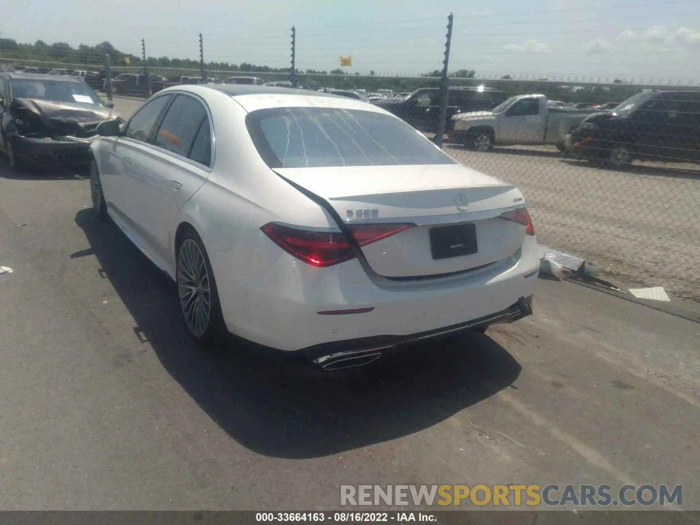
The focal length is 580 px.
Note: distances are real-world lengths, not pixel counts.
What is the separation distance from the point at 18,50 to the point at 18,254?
1474 inches

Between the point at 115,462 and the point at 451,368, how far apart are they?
81.0 inches

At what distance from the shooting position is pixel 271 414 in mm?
3160

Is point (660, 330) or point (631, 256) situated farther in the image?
point (631, 256)

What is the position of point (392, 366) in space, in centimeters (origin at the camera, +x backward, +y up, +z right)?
(-374, -67, 27)

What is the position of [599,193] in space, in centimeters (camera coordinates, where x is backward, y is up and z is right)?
(-1071, 128, 461)

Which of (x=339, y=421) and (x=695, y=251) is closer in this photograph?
(x=339, y=421)

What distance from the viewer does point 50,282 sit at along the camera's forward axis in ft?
16.1

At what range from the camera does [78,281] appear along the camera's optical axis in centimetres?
495

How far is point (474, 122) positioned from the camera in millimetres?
15625

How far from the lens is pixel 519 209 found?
139 inches

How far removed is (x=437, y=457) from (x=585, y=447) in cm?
81

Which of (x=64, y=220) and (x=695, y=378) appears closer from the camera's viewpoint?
(x=695, y=378)

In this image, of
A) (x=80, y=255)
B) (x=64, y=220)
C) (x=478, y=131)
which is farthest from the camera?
(x=478, y=131)

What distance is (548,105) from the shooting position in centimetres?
1838

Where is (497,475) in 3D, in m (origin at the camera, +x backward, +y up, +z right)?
(-2.76, -1.02, 0.70)

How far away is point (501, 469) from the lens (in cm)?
281

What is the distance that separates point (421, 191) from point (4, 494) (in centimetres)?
239

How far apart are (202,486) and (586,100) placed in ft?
21.6

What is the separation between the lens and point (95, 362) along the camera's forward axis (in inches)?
143

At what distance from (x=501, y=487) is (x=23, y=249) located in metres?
5.09

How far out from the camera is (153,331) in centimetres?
408

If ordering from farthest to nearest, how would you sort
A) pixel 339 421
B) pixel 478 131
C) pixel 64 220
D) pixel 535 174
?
pixel 478 131
pixel 535 174
pixel 64 220
pixel 339 421
